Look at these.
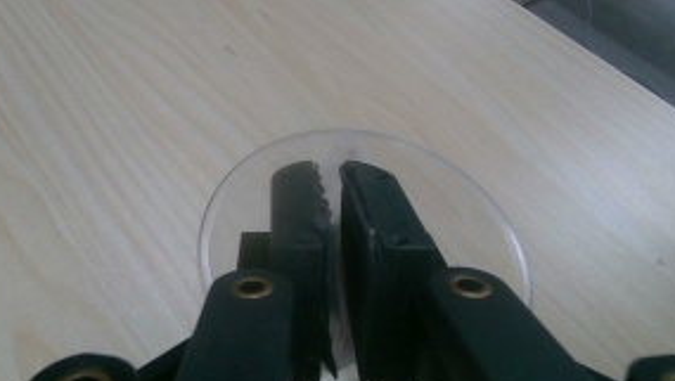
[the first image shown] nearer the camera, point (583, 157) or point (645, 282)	point (645, 282)
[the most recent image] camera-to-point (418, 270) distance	8.0 cm
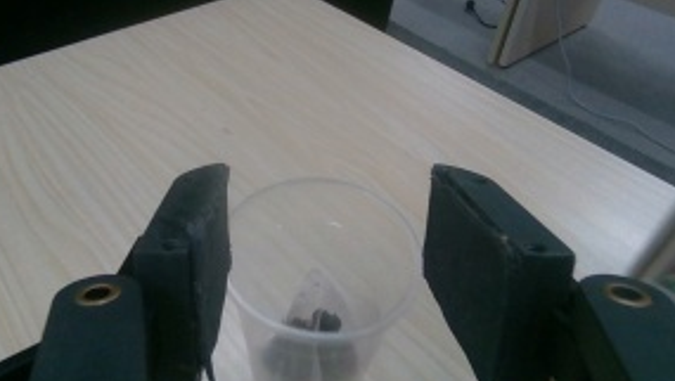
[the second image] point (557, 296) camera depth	7.5 cm
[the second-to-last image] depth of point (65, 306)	18.1 cm
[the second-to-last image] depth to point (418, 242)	8.2 cm
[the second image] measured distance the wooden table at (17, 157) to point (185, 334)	31.4 cm
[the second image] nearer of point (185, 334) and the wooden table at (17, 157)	point (185, 334)
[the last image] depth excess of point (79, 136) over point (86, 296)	27.7 cm
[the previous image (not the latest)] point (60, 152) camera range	21.8 cm
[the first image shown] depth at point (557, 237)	24.8 cm
